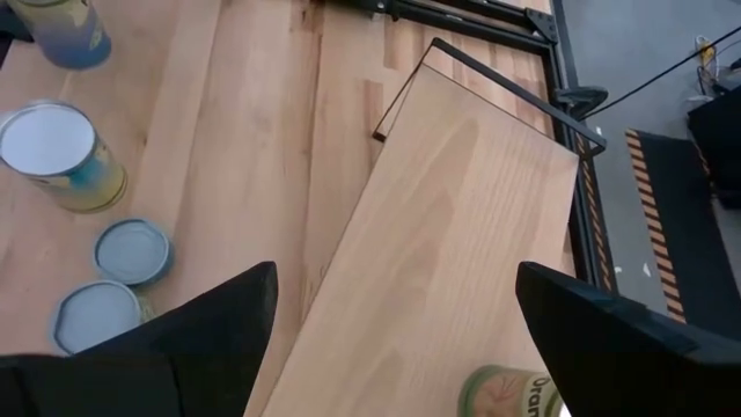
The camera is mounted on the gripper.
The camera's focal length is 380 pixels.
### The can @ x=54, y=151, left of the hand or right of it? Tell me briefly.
Left.

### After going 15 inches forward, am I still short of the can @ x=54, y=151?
No.

